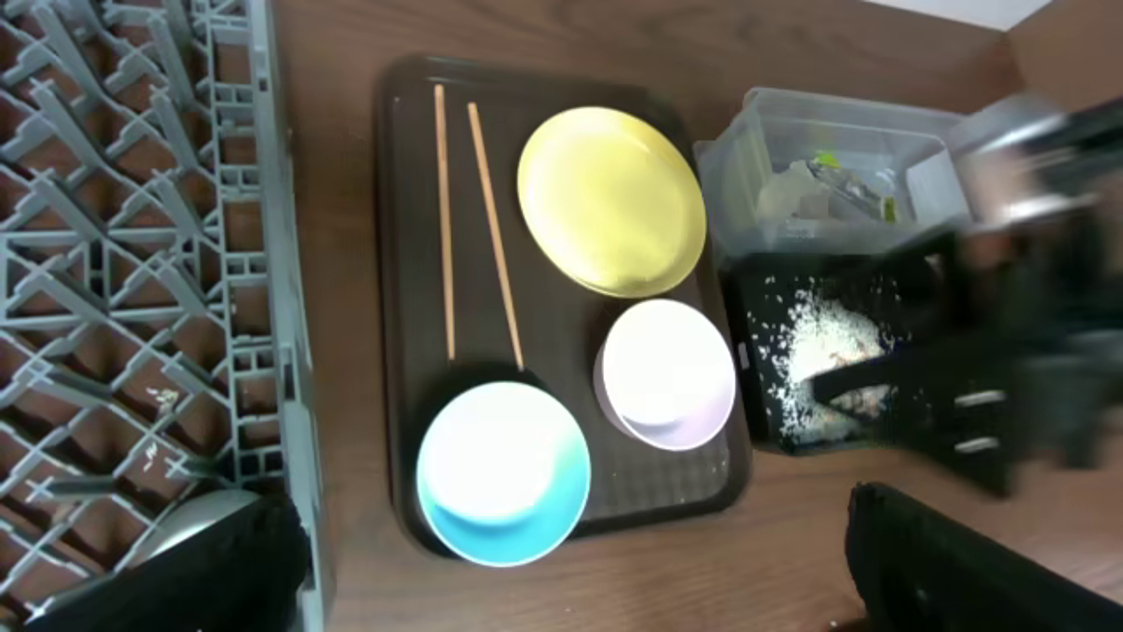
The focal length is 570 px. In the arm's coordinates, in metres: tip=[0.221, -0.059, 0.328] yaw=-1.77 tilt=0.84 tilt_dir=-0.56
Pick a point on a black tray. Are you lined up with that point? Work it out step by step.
Black tray: pixel (657, 485)
Going straight down, the gripper lands at: (380, 504)
Error right in the picture ≈ 0.217 m
Error up in the picture ≈ 0.018 m
Picture right, in the arm's axes = (cos(yaw), sin(yaw)) = (cos(-1.77), sin(-1.77)) = (-0.198, -0.980)
Picture up, in the arm's axes = (-sin(yaw), cos(yaw)) = (0.980, -0.198)
Move = error right × picture right + error up × picture up = 0.217 × (-0.198, -0.980) + 0.018 × (0.980, -0.198) = (-0.025, -0.216) m
Target = tip + move = (0.221, -0.059) + (-0.025, -0.216) = (0.196, -0.275) m
Distance to move = √((-0.025)² + (-0.216)²) = 0.217 m
Lined up (within 0.02 m)? 0.217 ≥ 0.02, so no
